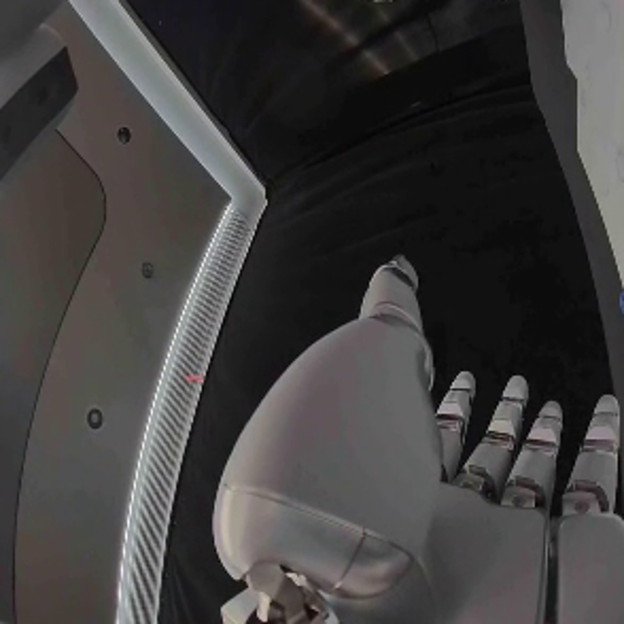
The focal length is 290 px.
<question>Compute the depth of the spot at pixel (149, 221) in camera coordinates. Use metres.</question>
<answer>1.32m.</answer>
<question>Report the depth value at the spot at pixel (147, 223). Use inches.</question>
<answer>52in.</answer>
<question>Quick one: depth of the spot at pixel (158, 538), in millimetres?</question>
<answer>1087mm.</answer>
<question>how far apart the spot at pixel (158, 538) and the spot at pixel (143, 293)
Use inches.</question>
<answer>34in.</answer>
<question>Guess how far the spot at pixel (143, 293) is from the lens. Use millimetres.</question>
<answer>1316mm.</answer>
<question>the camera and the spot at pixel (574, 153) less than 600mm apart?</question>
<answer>Yes.</answer>
